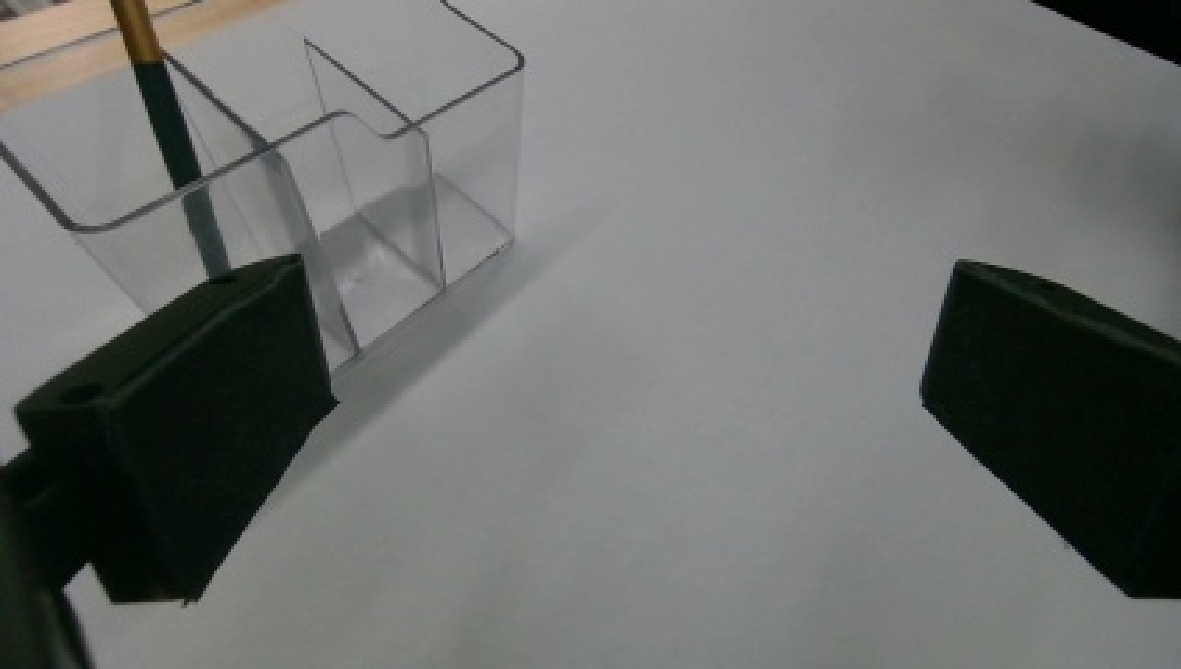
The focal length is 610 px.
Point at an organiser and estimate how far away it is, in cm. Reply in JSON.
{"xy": [321, 149], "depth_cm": 14.7}
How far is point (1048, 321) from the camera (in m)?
0.070
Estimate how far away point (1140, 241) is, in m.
0.316
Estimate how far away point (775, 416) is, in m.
0.232
